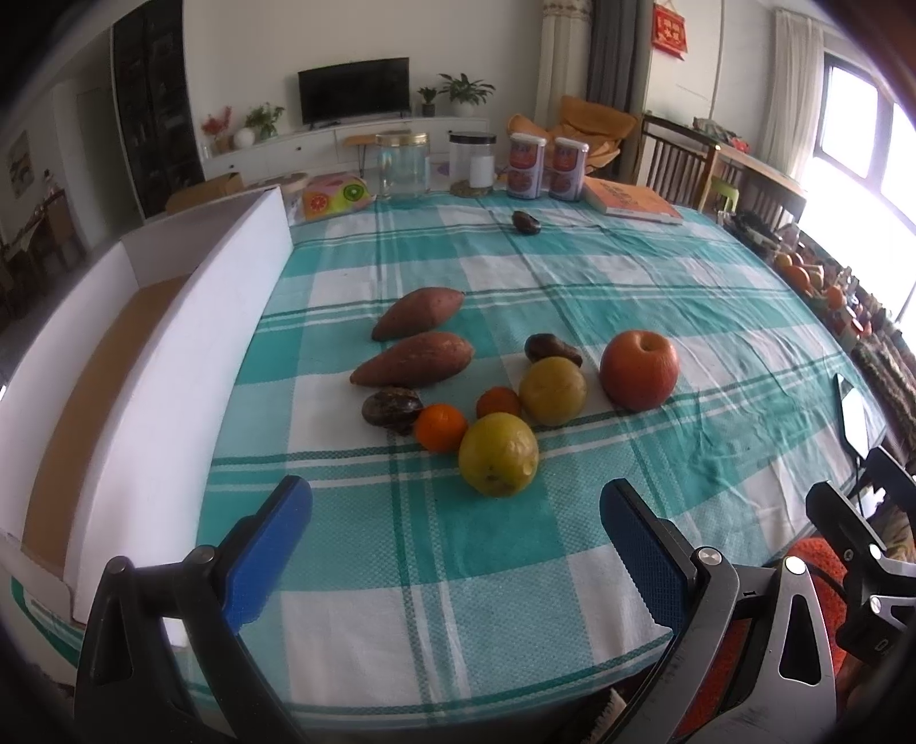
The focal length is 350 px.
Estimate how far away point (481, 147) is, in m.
0.514
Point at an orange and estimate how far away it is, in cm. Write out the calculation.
Pixel: (440, 427)
Endpoints: (429, 451), (450, 405)
Span in pixels = sqrt((450 - 429)^2 + (451 - 405)^2) = 51 px
Actual span: about 3.4 cm
Distance from the camera = focal length * actual span / span in pixels = 350 * 3.4 / 51 = 23.3 cm
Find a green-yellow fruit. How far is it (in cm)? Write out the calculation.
Pixel: (497, 455)
Endpoints: (470, 426), (528, 484)
Span in pixels = sqrt((528 - 470)^2 + (484 - 426)^2) = 82 px
Actual span: about 4.9 cm
Distance from the camera = focal length * actual span / span in pixels = 350 * 4.9 / 82 = 20.9 cm
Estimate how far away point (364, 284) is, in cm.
38.0
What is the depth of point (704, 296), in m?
0.401
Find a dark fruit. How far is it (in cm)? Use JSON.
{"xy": [542, 344], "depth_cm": 26.9}
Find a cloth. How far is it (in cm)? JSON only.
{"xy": [424, 600], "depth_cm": 17.5}
